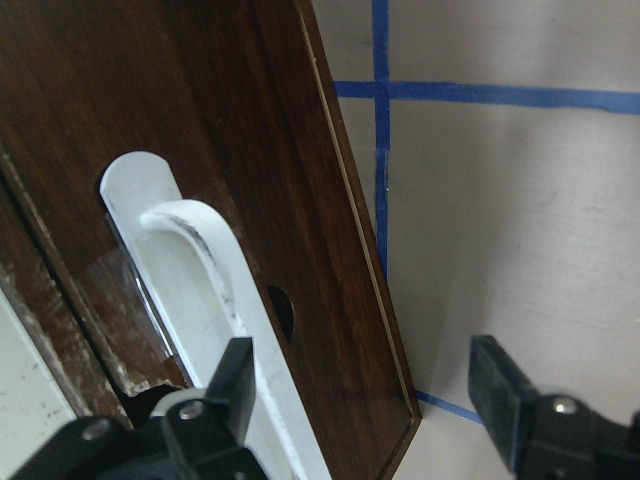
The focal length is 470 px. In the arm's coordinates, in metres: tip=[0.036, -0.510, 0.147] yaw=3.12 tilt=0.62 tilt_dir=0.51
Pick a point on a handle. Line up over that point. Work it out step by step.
Handle: pixel (189, 290)
Spot straight below the gripper: (487, 197)
Gap right in the image ≈ -0.071 m
Gap up in the image ≈ 0.006 m (measured in the arm's xy plane; from this camera angle, the point appears below the landing spot)
Image right, in the arm's axes = (cos(yaw), sin(yaw)) = (cos(3.12), sin(3.12)) = (-1.000, 0.022)
Image up, in the arm's axes = (-sin(yaw), cos(yaw)) = (-0.022, -1.000)
Move = gap right × image right + gap up × image up = -0.071 × (-1.000, 0.022) + 0.006 × (-0.022, -1.000) = (0.071, -0.008) m
Goal = tip + move = (0.036, -0.510) + (0.071, -0.008) = (0.107, -0.518) m
Length of the move = √(0.071² + (-0.008)²) = 0.071 m
Lined up before the move (within 0.02 m)? 0.071 ≥ 0.02, so no
